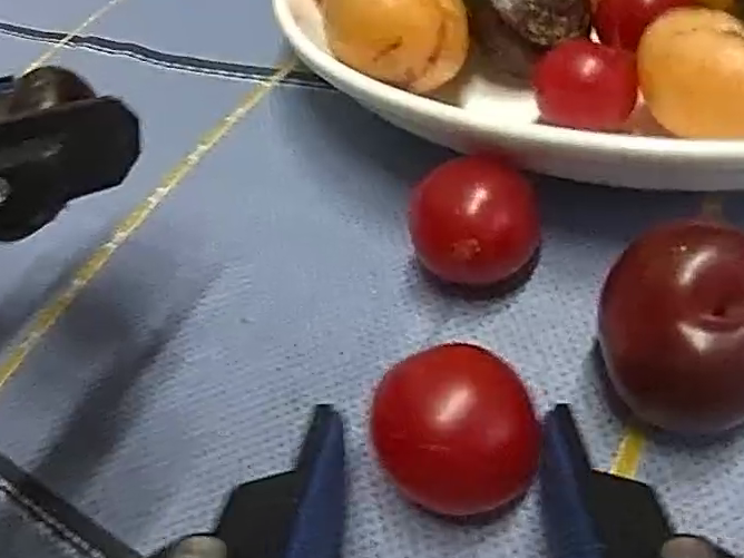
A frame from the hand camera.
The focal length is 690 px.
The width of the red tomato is 3.0 cm.
